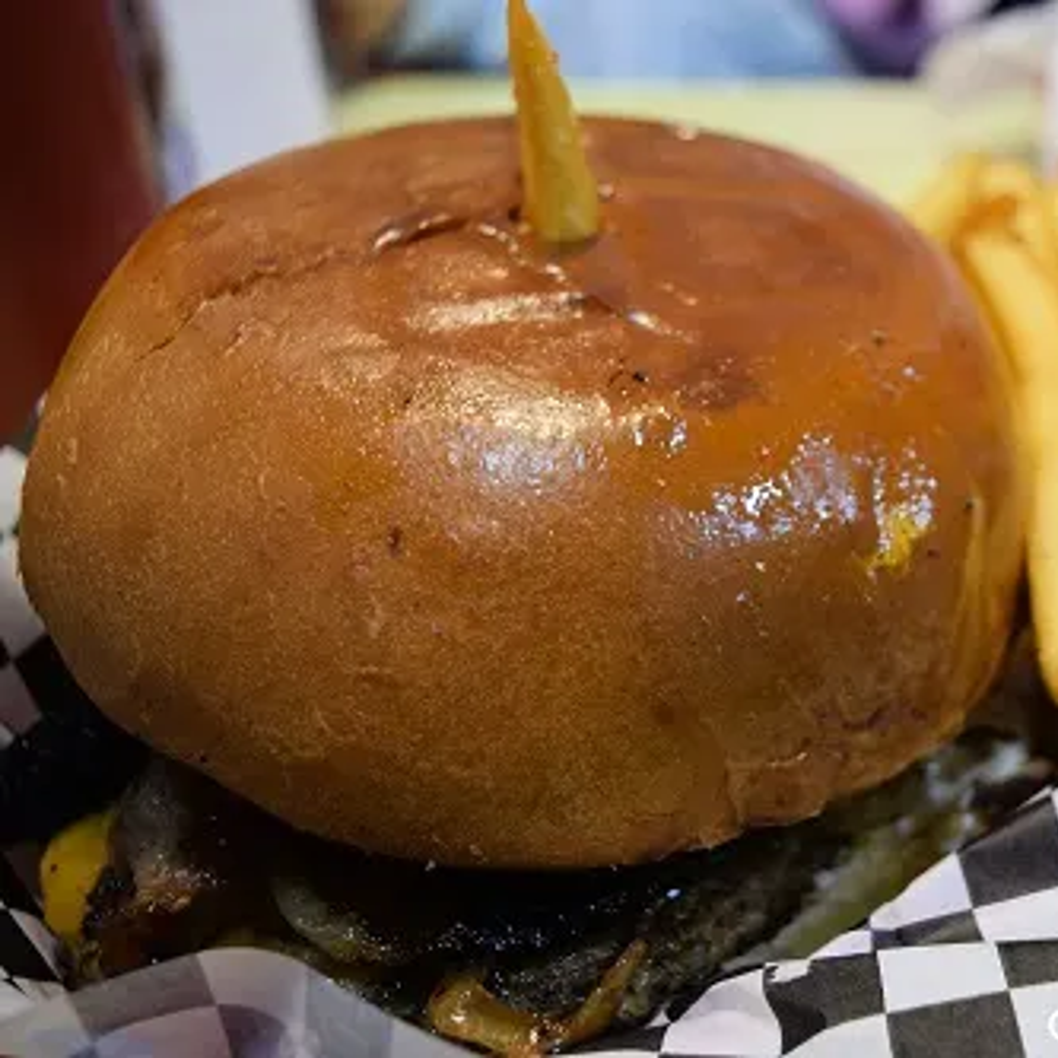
> What's the z-distance of the french fry seen at (x=1050, y=455) from the camera? Give it in centimeters.
About 31.4 cm.
> Is the toasted brioche bun seen at (x=529, y=494) less than 10 cm out from the lens?
no
> Measure the straight-line distance from the toasted brioche bun seen at (x=529, y=494) to the point at (x=776, y=236). Give it in centimeters.
Around 5.3 cm, point to point.
